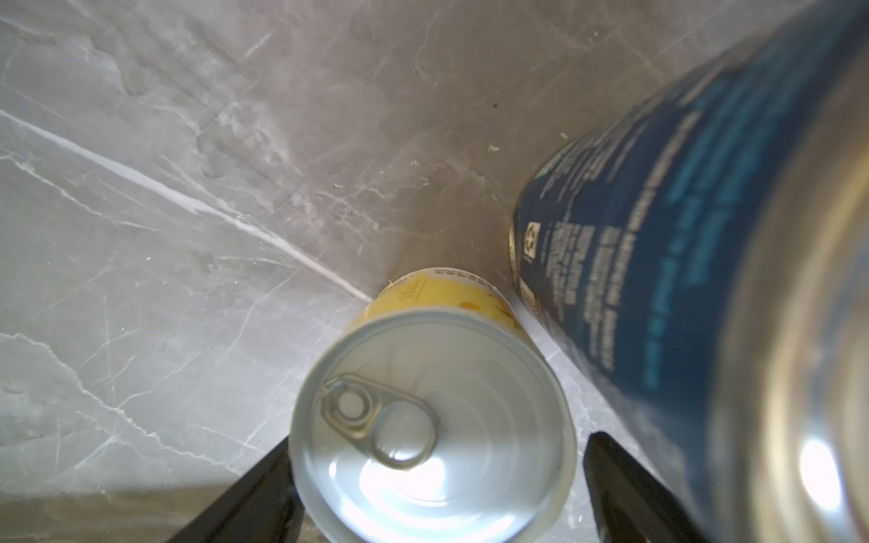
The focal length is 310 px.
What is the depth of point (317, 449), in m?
0.08
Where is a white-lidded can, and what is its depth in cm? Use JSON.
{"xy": [432, 438], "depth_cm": 8.2}
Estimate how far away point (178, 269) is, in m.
0.14
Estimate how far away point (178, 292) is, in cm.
14.1
